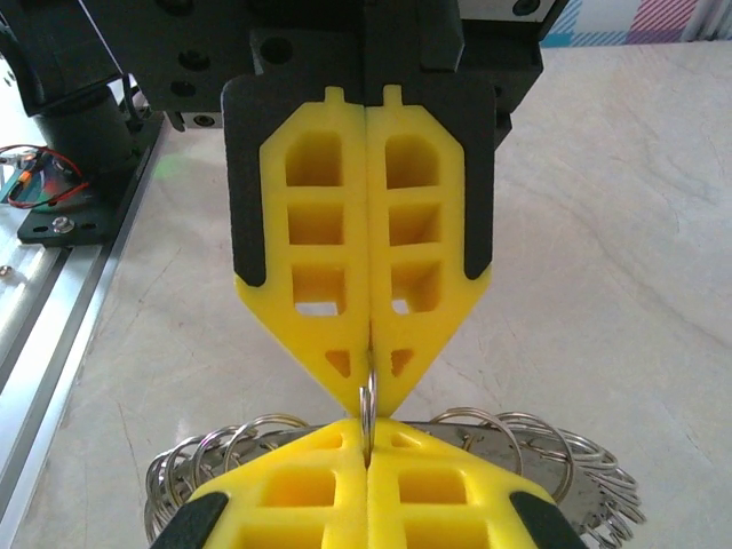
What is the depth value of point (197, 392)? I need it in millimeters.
Approx. 251 mm
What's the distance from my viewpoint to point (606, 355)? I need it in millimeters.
Approx. 266 mm
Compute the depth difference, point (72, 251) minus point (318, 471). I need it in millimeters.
Approx. 258 mm
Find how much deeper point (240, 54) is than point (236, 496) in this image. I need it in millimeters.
Approx. 33 mm
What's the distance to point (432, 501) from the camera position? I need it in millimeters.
Approx. 73 mm
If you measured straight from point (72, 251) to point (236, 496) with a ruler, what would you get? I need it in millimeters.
Approx. 334 mm
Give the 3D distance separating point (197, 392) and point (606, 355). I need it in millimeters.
Approx. 239 mm
